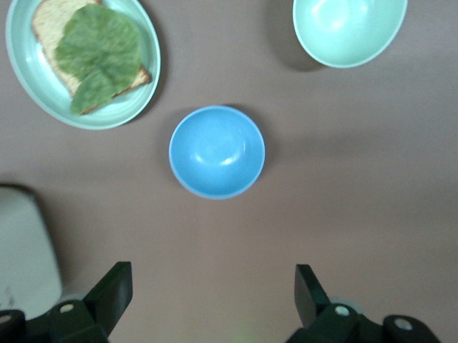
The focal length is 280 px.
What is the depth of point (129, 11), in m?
0.36
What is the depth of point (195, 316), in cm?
57.0
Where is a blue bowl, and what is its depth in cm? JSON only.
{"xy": [216, 151], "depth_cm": 43.5}
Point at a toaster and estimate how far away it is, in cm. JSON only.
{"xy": [25, 250], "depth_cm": 42.5}
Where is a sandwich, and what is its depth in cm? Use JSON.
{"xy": [99, 53], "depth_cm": 36.4}
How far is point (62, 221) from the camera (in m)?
0.49
